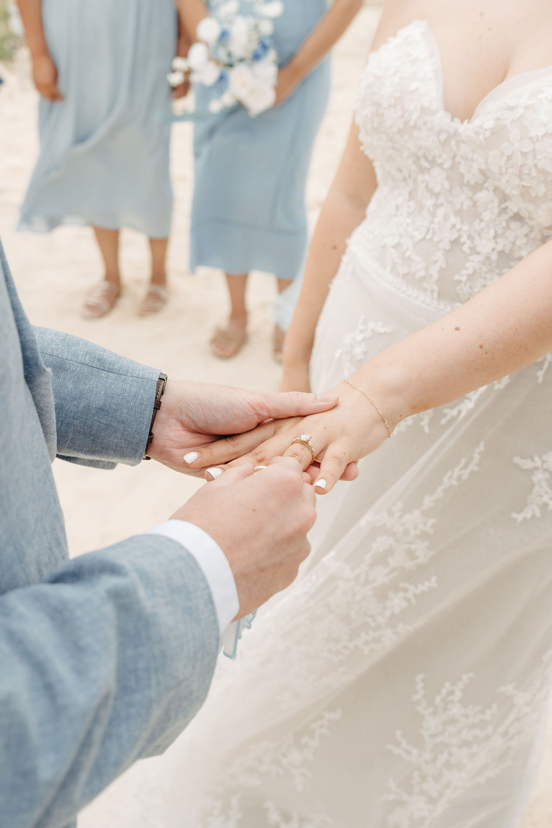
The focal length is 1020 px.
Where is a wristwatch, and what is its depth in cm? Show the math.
Pixel: (155, 411)
Edges: (145, 459), (163, 373)
Size in pixels = √((163 − 145)² + (459 − 373)²) = 88 px
Physical size ≈ 8.0 cm
Depth = focal length × physical size ÷ size in pixels = 1020 × 8.0 ÷ 88 = 92.7 cm
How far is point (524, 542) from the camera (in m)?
1.012
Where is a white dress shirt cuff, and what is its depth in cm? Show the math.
Pixel: (206, 565)
Edges: (176, 520), (237, 611)
Size in pixels = √((237 − 176)² + (611 − 520)²) = 110 px
Physical size ≈ 7.4 cm
Depth = focal length × physical size ÷ size in pixels = 1020 × 7.4 ÷ 110 = 68.6 cm
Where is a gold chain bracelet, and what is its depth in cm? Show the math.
Pixel: (371, 403)
Edges: (347, 379), (390, 436)
Size in pixels = √((390 − 347)² + (436 − 379)²) = 71 px
Physical size ≈ 6.4 cm
Depth = focal length × physical size ÷ size in pixels = 1020 × 6.4 ÷ 71 = 91.9 cm
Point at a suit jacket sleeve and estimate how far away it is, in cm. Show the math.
Pixel: (98, 401)
Edges: (58, 331), (131, 464)
Size in pixels = √((131 − 58)² + (464 − 331)²) = 152 px
Physical size ≈ 13.1 cm
Depth = focal length × physical size ÷ size in pixels = 1020 × 13.1 ÷ 152 = 87.9 cm
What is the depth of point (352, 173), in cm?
109.9
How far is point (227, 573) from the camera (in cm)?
68.8
